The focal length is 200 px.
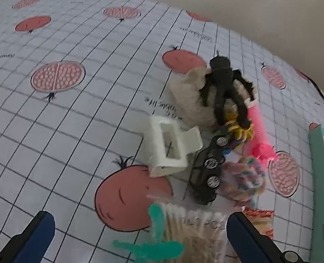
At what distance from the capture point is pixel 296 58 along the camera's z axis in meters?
0.467

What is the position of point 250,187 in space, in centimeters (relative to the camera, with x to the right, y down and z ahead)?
(8.7, 5.1, 18.0)

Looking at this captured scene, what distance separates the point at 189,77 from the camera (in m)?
0.250

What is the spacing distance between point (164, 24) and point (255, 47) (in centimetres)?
20.9

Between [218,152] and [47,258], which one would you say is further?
[218,152]

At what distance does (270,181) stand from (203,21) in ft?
1.155

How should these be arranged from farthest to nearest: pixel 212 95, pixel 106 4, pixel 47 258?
pixel 106 4, pixel 212 95, pixel 47 258

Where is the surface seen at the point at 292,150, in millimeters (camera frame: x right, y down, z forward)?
(196, 22, 259)

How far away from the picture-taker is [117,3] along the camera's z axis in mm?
368

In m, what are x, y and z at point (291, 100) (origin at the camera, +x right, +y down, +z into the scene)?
(0.244, -0.064, 0.328)

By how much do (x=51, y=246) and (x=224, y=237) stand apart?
0.142 meters

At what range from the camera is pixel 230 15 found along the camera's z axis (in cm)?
45.0

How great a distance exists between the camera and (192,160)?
205 mm

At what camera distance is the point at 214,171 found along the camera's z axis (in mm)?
170

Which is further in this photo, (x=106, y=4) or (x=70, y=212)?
(x=106, y=4)

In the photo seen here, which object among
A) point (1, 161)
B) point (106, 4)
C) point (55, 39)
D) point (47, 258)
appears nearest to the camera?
point (47, 258)

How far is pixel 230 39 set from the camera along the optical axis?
38.2 centimetres

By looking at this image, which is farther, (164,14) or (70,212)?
(164,14)

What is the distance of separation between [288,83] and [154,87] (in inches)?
11.98

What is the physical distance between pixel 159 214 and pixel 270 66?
384 millimetres

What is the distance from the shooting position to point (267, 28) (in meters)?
0.441

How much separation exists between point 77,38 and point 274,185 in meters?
0.342

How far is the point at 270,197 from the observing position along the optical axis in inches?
8.16
